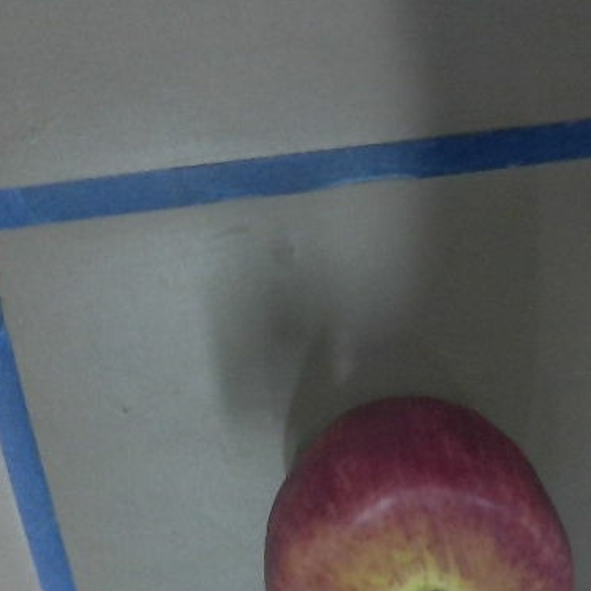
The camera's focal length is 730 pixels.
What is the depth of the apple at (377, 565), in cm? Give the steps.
Physical span ≈ 6.9 cm
Endpoints: (266, 565), (571, 565)
Apparent span = 571 − 266 = 305 px
Distance = focal length × physical span ÷ apparent span = 730 × 6.9 ÷ 305 = 16.5 cm
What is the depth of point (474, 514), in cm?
15.7
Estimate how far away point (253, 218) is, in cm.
18.9
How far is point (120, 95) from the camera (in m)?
0.18
